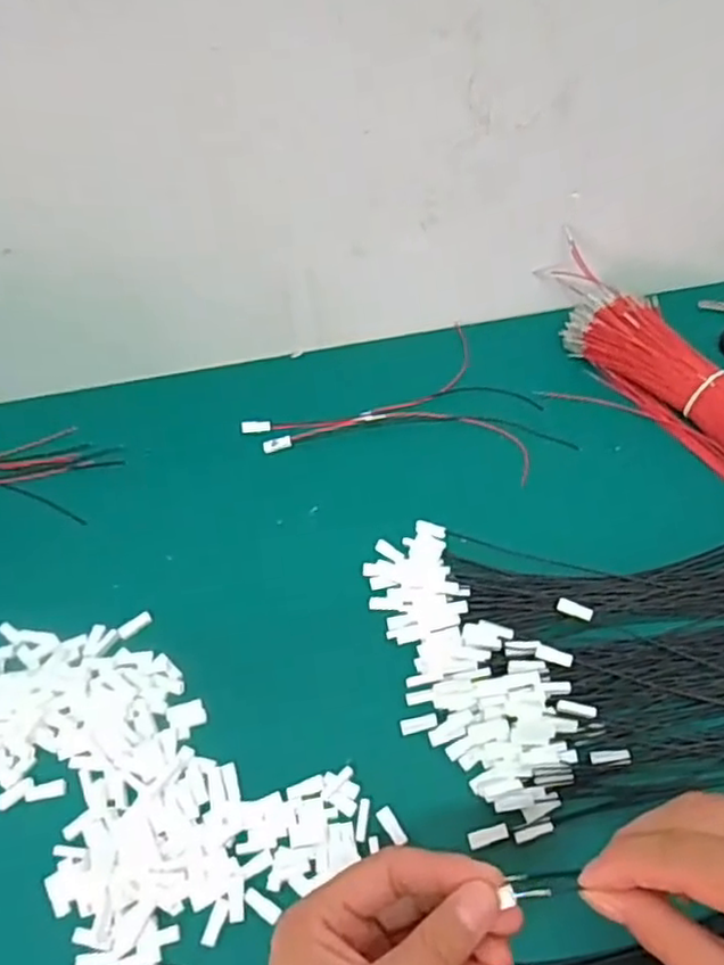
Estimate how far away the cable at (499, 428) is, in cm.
51.9
